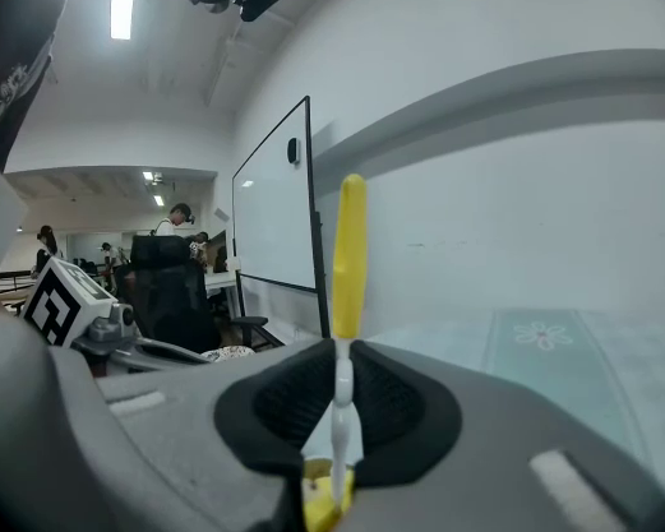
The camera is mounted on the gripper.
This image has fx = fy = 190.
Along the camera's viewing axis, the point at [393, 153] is 82.8 cm out.
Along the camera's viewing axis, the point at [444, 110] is 56.8 cm out.
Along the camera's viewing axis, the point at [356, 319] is 9.8 cm out.
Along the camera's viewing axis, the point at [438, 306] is 75.9 cm out.
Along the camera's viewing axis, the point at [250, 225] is 141.7 cm out.
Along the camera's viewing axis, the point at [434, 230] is 73.7 cm out.
